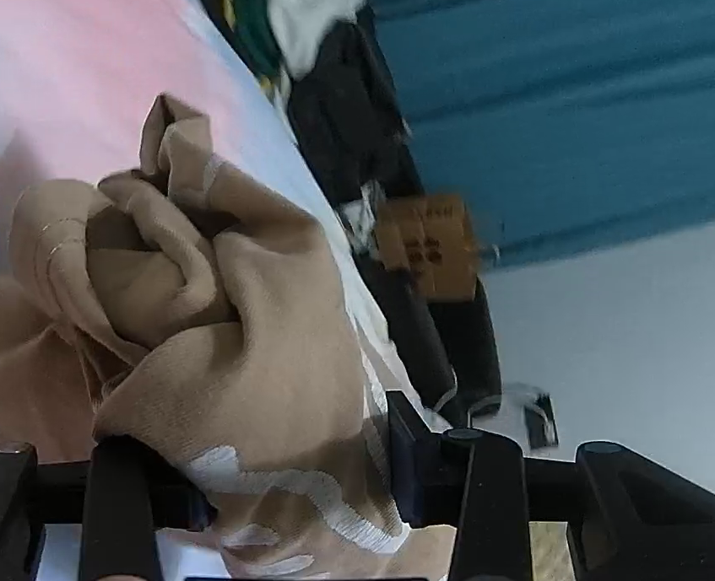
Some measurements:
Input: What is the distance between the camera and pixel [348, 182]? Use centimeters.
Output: 140.5cm.
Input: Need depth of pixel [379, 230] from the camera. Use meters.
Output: 1.875m.
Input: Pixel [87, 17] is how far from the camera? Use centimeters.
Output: 39.3cm.
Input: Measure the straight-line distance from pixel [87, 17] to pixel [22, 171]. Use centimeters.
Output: 15.3cm.
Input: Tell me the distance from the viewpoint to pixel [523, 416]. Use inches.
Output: 74.1in.
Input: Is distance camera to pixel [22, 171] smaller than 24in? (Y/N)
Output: Y.
